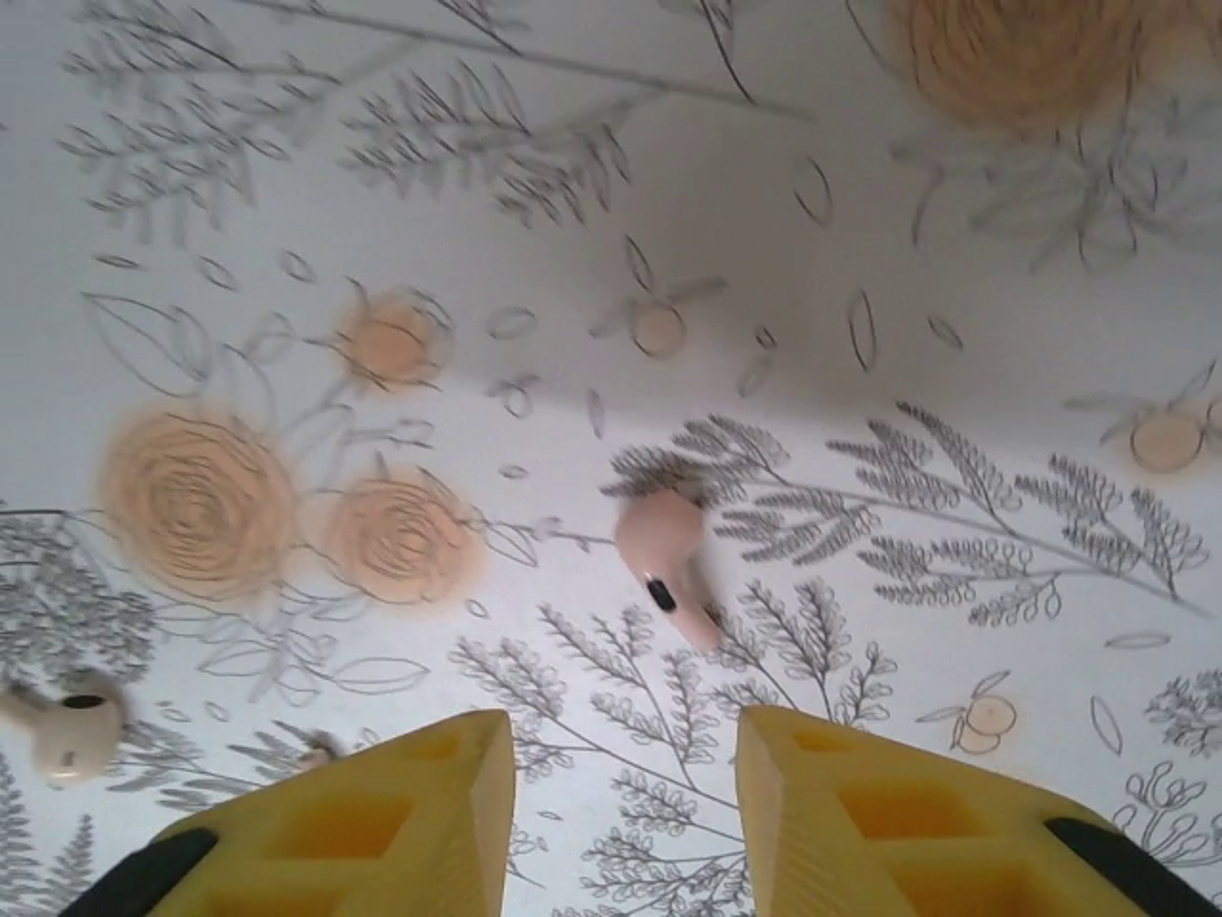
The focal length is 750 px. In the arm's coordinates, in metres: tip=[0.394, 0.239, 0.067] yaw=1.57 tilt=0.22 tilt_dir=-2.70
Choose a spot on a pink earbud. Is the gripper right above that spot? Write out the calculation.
Pink earbud: at (667, 558)
Spot straight below the gripper: (646, 588)
Error right in the picture ≈ 0.004 m
Error up in the picture ≈ 0.005 m
Picture right, in the arm's axes = (cos(yaw), sin(yaw)) = (cos(1.57), sin(1.57)) = (0.001, 1.000)
Picture up, in the arm's axes = (-sin(yaw), cos(yaw)) = (-1.000, 0.001)
Move = error right × picture right + error up × picture up = 0.004 × (0.001, 1.000) + 0.005 × (-1.000, 0.001) = (-0.005, 0.004) m
New position = tip + move = (0.394, 0.239) + (-0.005, 0.004) = (0.389, 0.243) m
Length of the move = √((-0.005)² + 0.004²) = 0.006 m
Lined up (within 0.02 m)? 0.006 < 0.02, so yes
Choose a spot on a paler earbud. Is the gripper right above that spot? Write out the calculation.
Paler earbud: at (67, 734)
Spot straight below the gripper: (646, 588)
Error right in the picture ≈ -0.121 m
Error up in the picture ≈ -0.034 m
Picture right, in the arm's axes = (cos(yaw), sin(yaw)) = (cos(1.57), sin(1.57)) = (0.001, 1.000)
Picture up, in the arm's axes = (-sin(yaw), cos(yaw)) = (-1.000, 0.001)
Move = error right × picture right + error up × picture up = -0.121 × (0.001, 1.000) + (-0.034) × (-1.000, 0.001) = (0.034, -0.121) m
New position = tip + move = (0.394, 0.239) + (0.034, -0.121) = (0.428, 0.118) m
Length of the move = √(0.034² + (-0.121)²) = 0.126 m
Lined up (within 0.02 m)? 0.126 ≥ 0.02, so no
